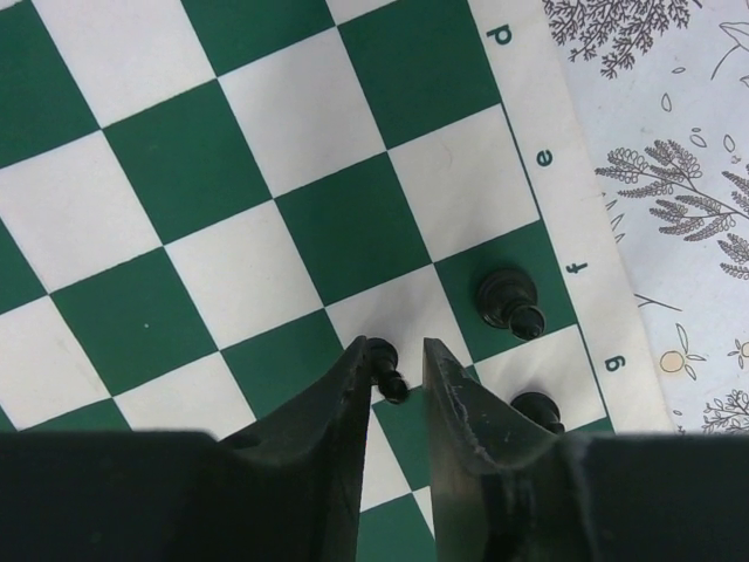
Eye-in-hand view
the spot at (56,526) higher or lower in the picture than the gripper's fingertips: Lower.
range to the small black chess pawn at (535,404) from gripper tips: 54 millimeters.
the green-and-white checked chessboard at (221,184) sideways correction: 52 millimeters to the left.
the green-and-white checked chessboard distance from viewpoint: 150 millimeters.
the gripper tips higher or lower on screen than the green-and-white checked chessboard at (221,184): Lower.
